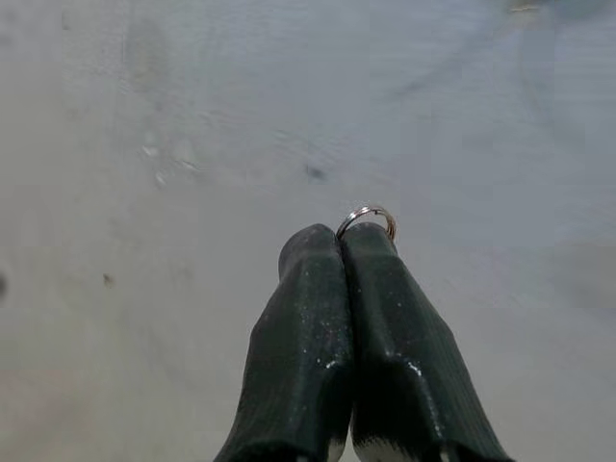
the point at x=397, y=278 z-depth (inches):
2.7
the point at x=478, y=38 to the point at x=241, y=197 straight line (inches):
7.6
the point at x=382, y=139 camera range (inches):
9.6
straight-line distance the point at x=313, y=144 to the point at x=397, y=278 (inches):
8.3
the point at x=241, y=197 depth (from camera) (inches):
12.1
